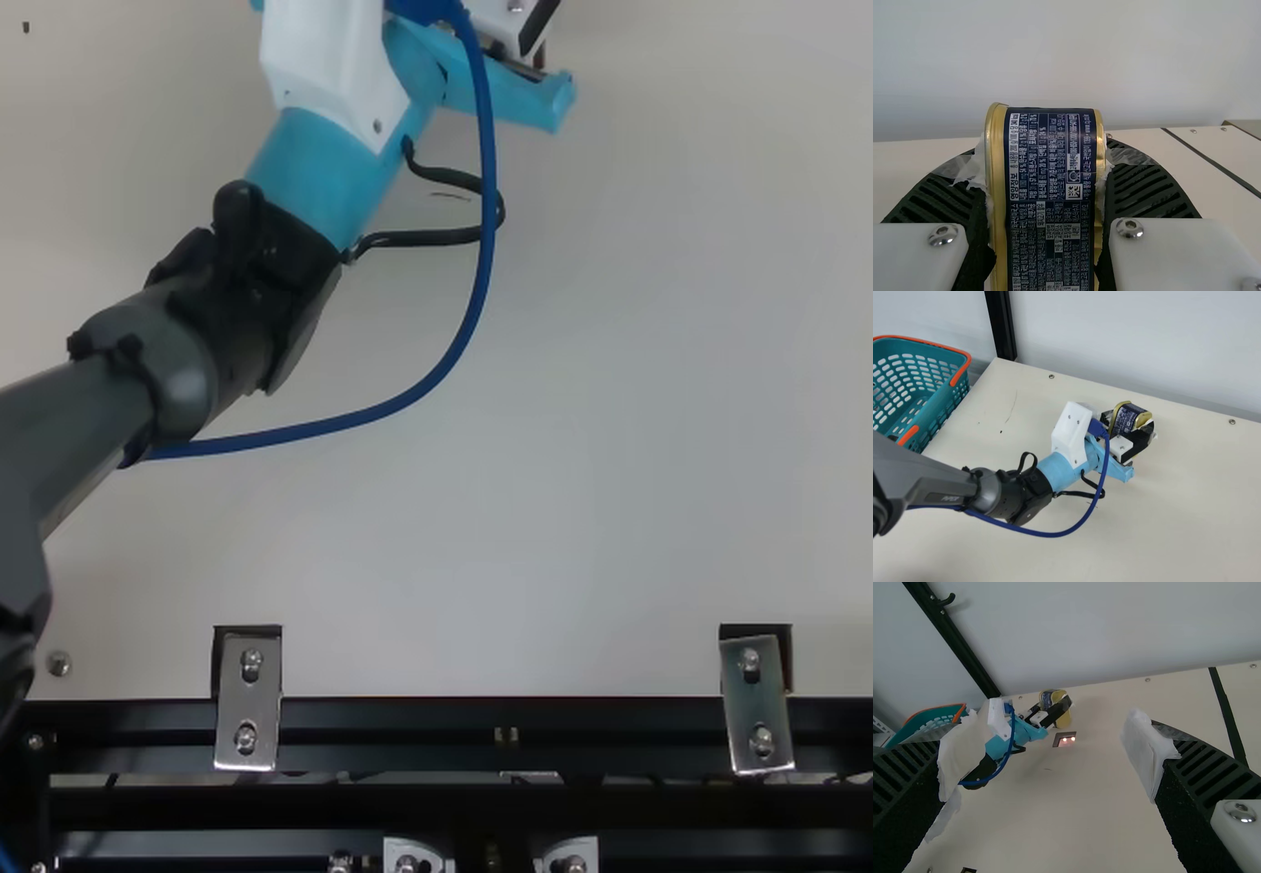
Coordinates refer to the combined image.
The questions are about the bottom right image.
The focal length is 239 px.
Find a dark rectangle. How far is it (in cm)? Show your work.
Location: (1059, 737)
Endpoints: (1054, 740), (1075, 738)
Size in pixels = √((1075 - 1054)² + (740 - 738)²) = 21 px
Physical size ≈ 5.8 cm
Depth = focal length · physical size / size in pixels = 239 · 5.8 / 21 = 66.0 cm
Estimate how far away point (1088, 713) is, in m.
0.683
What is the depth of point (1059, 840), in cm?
47.2
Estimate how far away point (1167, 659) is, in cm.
70.3
